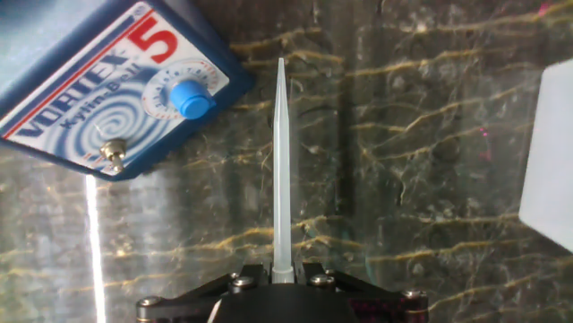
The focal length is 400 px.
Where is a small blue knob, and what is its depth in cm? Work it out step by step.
Position in the image: (190, 97)
Edge pixels: (179, 83), (204, 114)
Size in pixels = √((204 − 179)² + (114 − 83)²) = 40 px
True size ≈ 2.3 cm
Depth = focal length × true size ÷ size in pixels = 400 × 2.3 ÷ 40 = 23.0 cm
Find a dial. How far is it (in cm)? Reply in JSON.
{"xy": [188, 70], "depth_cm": 24.2}
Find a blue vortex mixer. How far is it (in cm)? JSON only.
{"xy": [122, 72], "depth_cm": 21.6}
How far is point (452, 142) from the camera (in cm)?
31.0
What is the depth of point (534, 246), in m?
0.313
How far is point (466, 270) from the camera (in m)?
0.318
